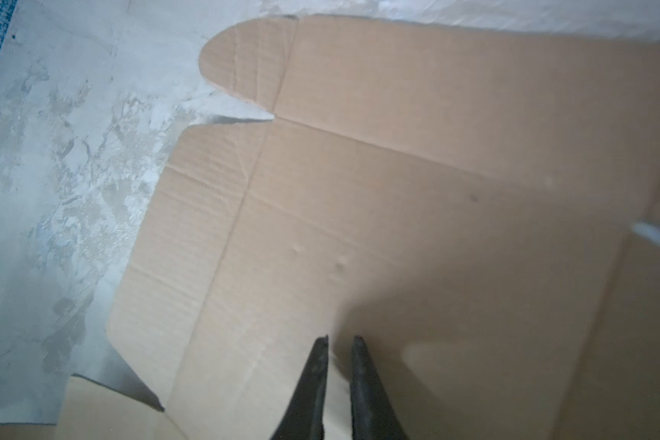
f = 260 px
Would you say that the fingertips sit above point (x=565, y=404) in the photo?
yes
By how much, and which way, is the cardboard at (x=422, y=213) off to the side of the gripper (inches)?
right by 1.3 in
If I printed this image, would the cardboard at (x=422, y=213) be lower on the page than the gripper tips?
no
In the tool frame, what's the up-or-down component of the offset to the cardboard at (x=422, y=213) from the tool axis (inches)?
up by 1.6 in
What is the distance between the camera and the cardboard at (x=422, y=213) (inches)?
3.9 in
